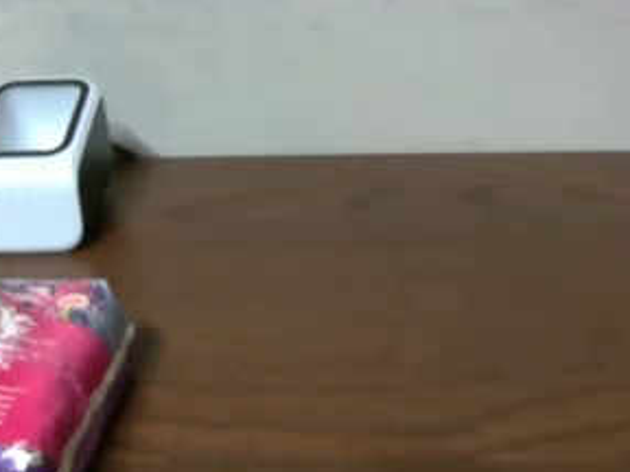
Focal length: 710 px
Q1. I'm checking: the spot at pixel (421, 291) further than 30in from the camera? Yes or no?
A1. no

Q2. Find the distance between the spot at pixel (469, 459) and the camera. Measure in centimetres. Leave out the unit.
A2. 30.9

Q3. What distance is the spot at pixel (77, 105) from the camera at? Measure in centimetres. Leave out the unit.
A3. 50.1

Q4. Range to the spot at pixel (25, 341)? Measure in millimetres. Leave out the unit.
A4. 298

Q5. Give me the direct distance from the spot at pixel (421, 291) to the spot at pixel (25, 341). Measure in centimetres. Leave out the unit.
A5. 22.4

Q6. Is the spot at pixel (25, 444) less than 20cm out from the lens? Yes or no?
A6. no

